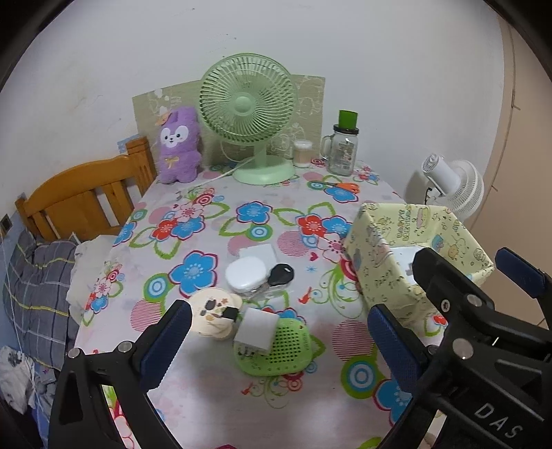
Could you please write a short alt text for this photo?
A black gripper above a table with a floral cover, holding a green fan, a purple plush toy and various small items.
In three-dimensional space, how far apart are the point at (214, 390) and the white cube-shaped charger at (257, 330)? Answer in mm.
A straight line from the point at (214, 390) to the white cube-shaped charger at (257, 330) would be 92 millimetres long.
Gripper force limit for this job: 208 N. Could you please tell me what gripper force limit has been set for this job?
The gripper force limit is set to 208 N.
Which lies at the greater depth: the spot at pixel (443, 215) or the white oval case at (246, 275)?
As for the spot at pixel (443, 215) and the white oval case at (246, 275), the farther away is the spot at pixel (443, 215).
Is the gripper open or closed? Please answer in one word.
Open
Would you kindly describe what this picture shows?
A table with a colourful floral cover holds a green fan, a purple plush toy, a clear jar with a green lid, an open patterned box and several small objects, with black gripper parts in the foreground.
